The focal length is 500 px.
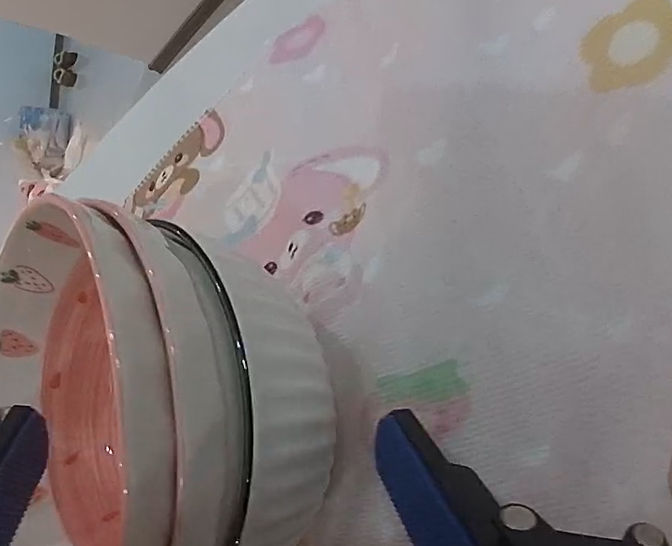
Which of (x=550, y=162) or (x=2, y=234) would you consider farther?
(x=2, y=234)

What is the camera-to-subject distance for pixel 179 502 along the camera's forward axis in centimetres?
7.7

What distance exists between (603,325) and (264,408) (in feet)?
0.264

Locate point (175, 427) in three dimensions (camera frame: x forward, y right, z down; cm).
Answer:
(7.9, -2.7, 2.7)

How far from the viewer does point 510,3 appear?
0.129 meters

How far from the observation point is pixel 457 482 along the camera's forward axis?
0.089 metres

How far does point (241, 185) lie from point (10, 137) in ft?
9.518

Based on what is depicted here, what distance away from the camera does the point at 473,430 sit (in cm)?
12.3

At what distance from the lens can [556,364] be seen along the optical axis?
4.44 inches

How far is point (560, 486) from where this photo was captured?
0.105m

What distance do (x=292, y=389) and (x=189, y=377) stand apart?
31 mm

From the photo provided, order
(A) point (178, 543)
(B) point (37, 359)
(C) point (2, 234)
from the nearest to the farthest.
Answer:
(A) point (178, 543), (B) point (37, 359), (C) point (2, 234)

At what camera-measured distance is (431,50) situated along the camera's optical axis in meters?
0.147

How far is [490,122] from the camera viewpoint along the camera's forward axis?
132 millimetres

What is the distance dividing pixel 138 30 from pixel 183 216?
1689 millimetres

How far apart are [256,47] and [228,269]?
0.454 feet

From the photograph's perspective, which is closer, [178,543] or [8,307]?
[178,543]

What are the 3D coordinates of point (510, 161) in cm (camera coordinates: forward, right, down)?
(12.7, 4.8, -2.9)

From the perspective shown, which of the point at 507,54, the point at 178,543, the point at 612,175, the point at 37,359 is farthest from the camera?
the point at 37,359

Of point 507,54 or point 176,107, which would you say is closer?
point 507,54

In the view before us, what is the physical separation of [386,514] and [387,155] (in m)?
0.108

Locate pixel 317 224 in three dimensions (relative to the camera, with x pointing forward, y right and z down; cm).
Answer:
(16.9, -0.6, -1.6)

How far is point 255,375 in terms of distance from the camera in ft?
0.320
